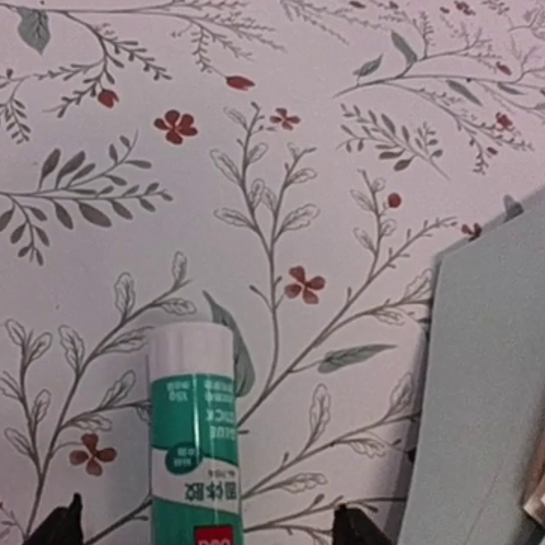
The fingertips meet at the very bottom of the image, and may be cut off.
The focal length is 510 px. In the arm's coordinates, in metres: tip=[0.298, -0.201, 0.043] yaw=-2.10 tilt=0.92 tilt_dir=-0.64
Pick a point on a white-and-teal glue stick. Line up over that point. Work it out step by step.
White-and-teal glue stick: pixel (194, 478)
Where the gripper would land: (195, 529)
Gap right in the picture ≈ 0.000 m
Gap up in the picture ≈ 0.013 m
Picture right, in the arm's axes = (cos(yaw), sin(yaw)) = (cos(-2.10), sin(-2.10)) = (-0.505, -0.863)
Picture up, in the arm's axes = (-sin(yaw), cos(yaw)) = (0.863, -0.505)
Move = gap right * picture right + gap up * picture up = 0.000 * (-0.505, -0.863) + 0.013 * (0.863, -0.505) = (0.011, -0.007) m
Target = tip + move = (0.298, -0.201) + (0.011, -0.007) = (0.309, -0.208) m
Distance to move = sqrt(0.011^2 + (-0.007)^2) = 0.013 m
Lined up before the move (within 0.02 m)? 0.013 < 0.02, so yes
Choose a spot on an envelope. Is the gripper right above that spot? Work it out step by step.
Envelope: pixel (497, 416)
Where the gripper would land: (195, 529)
Gap right in the picture ≈ 0.107 m
Gap up in the picture ≈ 0.029 m
Picture right, in the arm's axes = (cos(yaw), sin(yaw)) = (cos(-2.10), sin(-2.10)) = (-0.505, -0.863)
Picture up, in the arm's axes = (-sin(yaw), cos(yaw)) = (0.863, -0.505)
Move = gap right * picture right + gap up * picture up = 0.107 * (-0.505, -0.863) + 0.029 * (0.863, -0.505) = (-0.029, -0.107) m
Target = tip + move = (0.298, -0.201) + (-0.029, -0.107) = (0.269, -0.308) m
Distance to move = sqrt((-0.029)^2 + (-0.107)^2) = 0.111 m
Lined up (within 0.02 m)? 0.111 >= 0.02, so no
